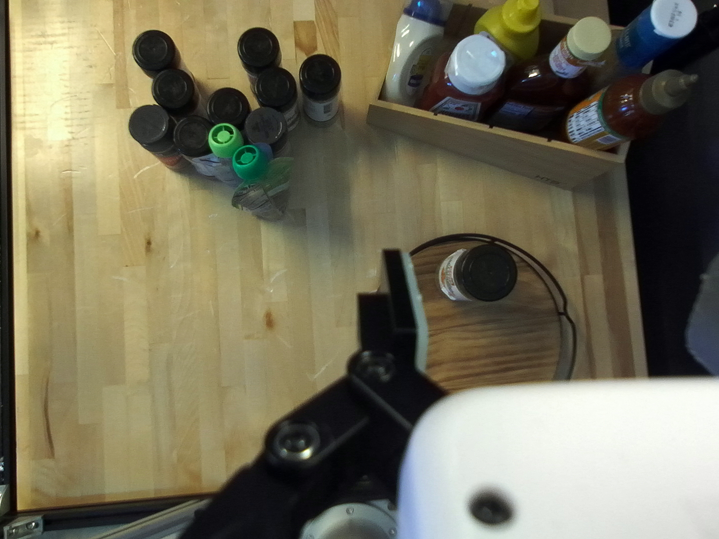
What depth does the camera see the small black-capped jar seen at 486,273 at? 49.2 centimetres or so.
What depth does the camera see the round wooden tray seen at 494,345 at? 62.5 centimetres or so.
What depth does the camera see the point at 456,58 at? 50.7 centimetres or so.
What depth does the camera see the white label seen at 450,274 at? 54.0 centimetres or so.
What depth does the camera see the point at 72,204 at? 63.0 centimetres or so.
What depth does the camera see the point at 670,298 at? 83.2 centimetres or so.
